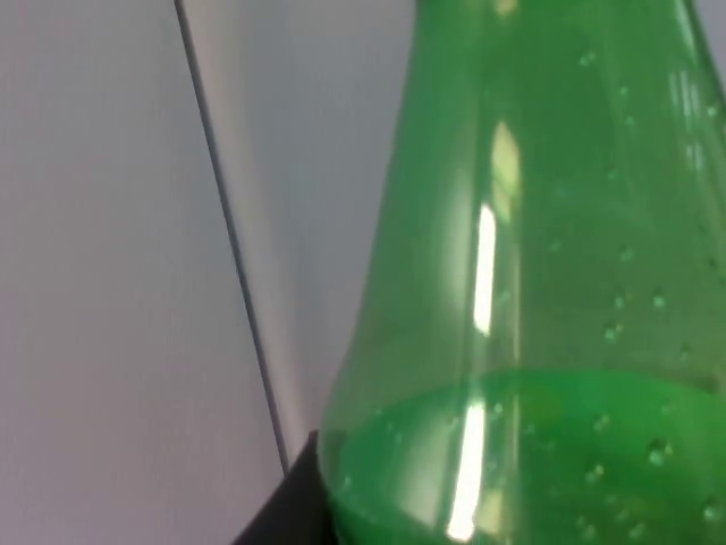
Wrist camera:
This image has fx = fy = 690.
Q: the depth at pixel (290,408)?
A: Pixel (290,408) sits 29.2 centimeters from the camera.
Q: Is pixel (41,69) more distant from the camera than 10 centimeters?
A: Yes
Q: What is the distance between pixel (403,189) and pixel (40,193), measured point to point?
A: Pixel (403,189) and pixel (40,193) are 13.2 centimeters apart.
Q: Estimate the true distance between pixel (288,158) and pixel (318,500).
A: The distance of pixel (288,158) from pixel (318,500) is about 19.7 centimeters.
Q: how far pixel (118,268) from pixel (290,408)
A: Going straight from pixel (118,268) to pixel (290,408) covers 9.2 centimeters.
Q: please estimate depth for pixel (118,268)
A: The picture puts pixel (118,268) at a depth of 24.7 centimeters.
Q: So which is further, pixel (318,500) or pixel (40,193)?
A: Comparing pixel (318,500) with pixel (40,193), the object at greater depth is pixel (40,193).
